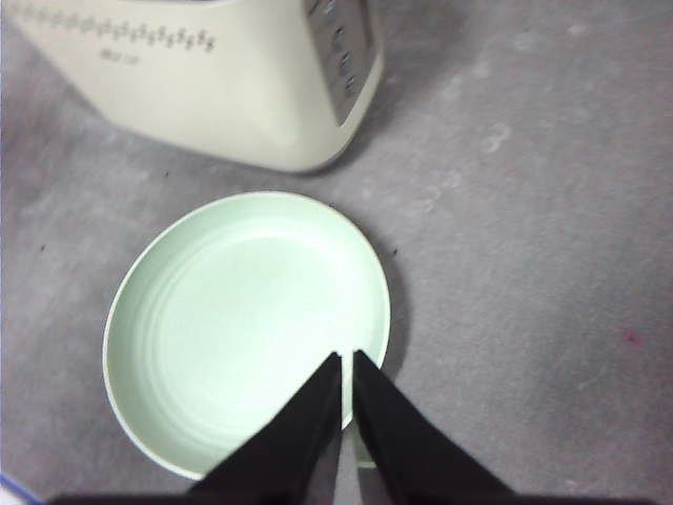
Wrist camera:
### Relative to the camera, is the spot at pixel (x=429, y=370) nearer than the spot at pixel (x=539, y=80)? (Y/N)
Y

### Relative to the camera, is the spot at pixel (x=486, y=306) nearer than the spot at pixel (x=215, y=145)? (Y/N)
Y

### Relative to the camera, is the plate located at (x=242, y=326) nearer than the spot at pixel (x=511, y=413)? (Y/N)
N

### So how far away from us is the spot at pixel (x=525, y=161) in this picture?
Approx. 36.5 centimetres

### What depth does the camera see the spot at pixel (x=557, y=230) at?
Approx. 33.6 centimetres

### I'd like to know the distance between the spot at pixel (x=215, y=145) and the plate located at (x=242, y=326).
Approx. 14.5 centimetres

### How much is the distance from the spot at pixel (x=429, y=370) to the spot at pixel (x=486, y=306)?
Approx. 5.9 centimetres

### Work out how far the spot at pixel (x=539, y=80) is from the spot at pixel (x=525, y=161).
Approx. 8.2 centimetres

